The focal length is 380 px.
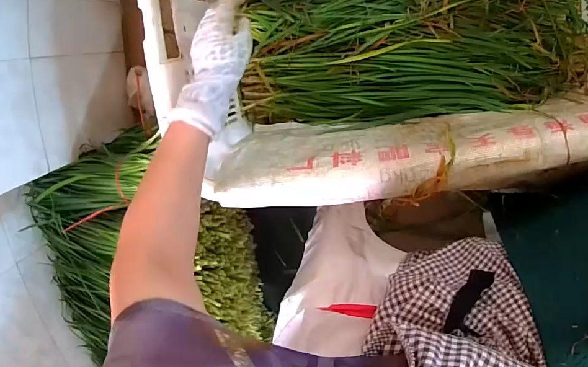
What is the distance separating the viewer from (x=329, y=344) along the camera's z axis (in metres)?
0.393

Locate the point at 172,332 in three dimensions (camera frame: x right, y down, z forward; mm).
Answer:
(-82, 99, 230)

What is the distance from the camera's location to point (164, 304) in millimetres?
265

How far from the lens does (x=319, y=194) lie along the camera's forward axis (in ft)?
1.406

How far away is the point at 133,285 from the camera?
0.305 m

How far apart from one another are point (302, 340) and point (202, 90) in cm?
29.0

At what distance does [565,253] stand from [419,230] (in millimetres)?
402

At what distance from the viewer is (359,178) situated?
416 millimetres

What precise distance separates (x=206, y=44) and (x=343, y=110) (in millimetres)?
273

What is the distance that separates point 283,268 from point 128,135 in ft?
1.531

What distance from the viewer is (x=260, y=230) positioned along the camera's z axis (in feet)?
3.131

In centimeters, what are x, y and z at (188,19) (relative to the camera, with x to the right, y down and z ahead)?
(-15.7, -23.0, 49.9)

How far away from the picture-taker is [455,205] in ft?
2.586

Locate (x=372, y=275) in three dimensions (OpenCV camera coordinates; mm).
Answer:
(106, 131, 517)

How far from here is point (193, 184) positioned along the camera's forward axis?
0.395m

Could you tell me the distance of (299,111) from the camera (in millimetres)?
635
